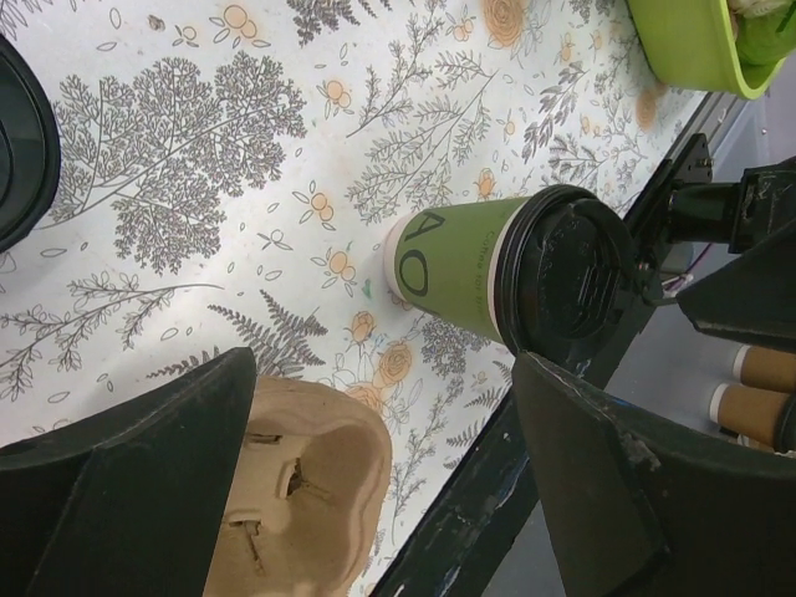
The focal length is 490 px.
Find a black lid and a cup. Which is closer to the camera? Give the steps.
Black lid: pixel (29, 133), depth: about 16.4 cm
Cup: pixel (520, 270), depth: about 21.4 cm
Depths: 16.4 < 21.4
Closer: black lid
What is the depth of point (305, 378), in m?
0.285
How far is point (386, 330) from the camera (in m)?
0.316
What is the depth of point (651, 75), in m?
0.468
